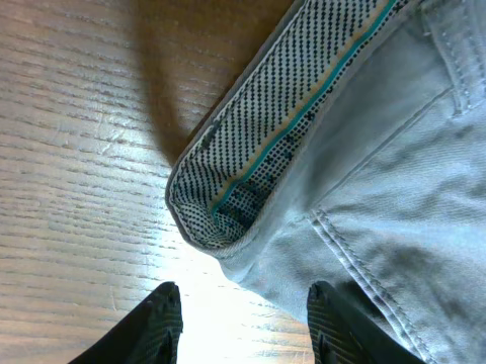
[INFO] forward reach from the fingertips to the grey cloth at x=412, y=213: 1.7 inches
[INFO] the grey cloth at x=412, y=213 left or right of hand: Right
